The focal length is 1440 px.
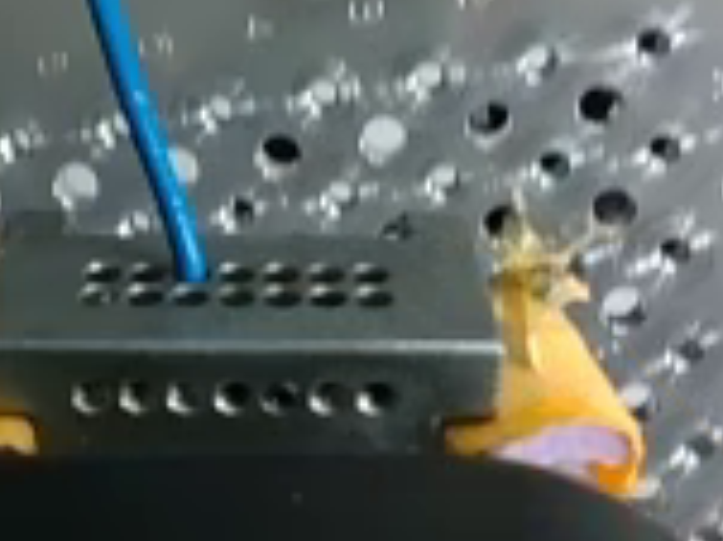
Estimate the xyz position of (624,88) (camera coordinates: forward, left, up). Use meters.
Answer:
(0.290, -0.052, 0.036)

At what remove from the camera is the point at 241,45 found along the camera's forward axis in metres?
0.289

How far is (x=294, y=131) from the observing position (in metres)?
0.292

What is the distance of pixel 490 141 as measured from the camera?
293 millimetres

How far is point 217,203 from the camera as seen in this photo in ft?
0.962

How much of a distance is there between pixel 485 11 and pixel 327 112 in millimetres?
37

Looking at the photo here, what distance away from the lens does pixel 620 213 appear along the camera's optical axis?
11.70 inches

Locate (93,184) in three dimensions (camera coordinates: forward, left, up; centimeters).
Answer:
(28.2, 5.3, 1.7)

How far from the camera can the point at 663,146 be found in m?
0.295

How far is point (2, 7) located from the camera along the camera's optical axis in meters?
0.275

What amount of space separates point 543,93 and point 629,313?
50 mm

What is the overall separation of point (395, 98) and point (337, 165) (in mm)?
18

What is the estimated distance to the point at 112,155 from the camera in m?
0.281

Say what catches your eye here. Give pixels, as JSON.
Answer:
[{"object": "grey connector", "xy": [227, 327]}]
